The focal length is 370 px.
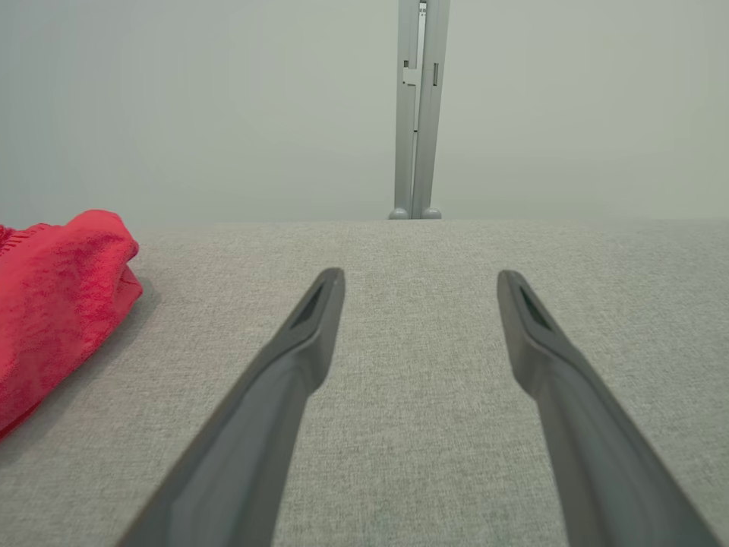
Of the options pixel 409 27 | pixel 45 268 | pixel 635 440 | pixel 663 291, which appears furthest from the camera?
pixel 409 27

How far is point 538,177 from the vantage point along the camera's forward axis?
70.8 cm

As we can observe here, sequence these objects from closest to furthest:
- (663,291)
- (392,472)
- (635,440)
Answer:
(635,440), (392,472), (663,291)

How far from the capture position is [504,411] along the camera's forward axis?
0.20m

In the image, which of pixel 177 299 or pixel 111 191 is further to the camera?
pixel 111 191

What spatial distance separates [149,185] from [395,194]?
0.44m

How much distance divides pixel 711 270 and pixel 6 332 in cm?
50.6

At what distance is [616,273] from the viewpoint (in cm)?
29.9

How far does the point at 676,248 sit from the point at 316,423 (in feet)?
1.27

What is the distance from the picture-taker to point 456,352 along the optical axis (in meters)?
0.23

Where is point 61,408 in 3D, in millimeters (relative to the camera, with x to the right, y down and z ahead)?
(-163, 73, 214)

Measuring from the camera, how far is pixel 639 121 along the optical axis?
648 mm

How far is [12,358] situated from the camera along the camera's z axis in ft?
0.61

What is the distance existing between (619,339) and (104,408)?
1.030 ft

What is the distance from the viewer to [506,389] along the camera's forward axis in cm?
20.7

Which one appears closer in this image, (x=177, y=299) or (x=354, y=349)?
(x=354, y=349)

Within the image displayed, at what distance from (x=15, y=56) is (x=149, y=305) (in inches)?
22.37

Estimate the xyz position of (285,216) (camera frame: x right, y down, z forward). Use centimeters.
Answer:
(-15.2, -11.2, 73.4)

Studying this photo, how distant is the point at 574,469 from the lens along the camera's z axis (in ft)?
0.20

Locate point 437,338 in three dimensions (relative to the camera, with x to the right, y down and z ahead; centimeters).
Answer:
(4.9, 4.3, 24.2)

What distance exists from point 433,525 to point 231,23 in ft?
2.17

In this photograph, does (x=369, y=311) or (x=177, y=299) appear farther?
(x=177, y=299)

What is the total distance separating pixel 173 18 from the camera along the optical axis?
1.786ft
